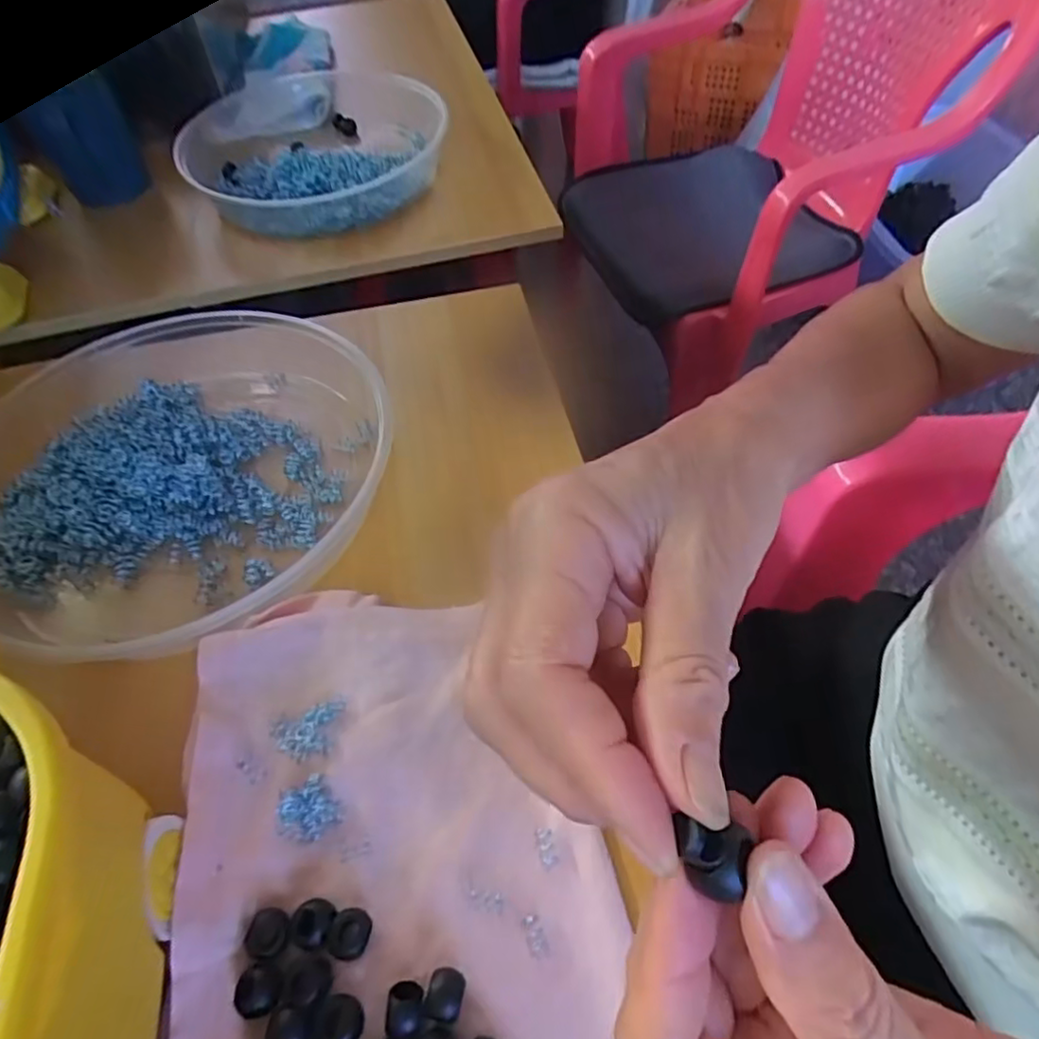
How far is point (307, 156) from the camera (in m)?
0.514
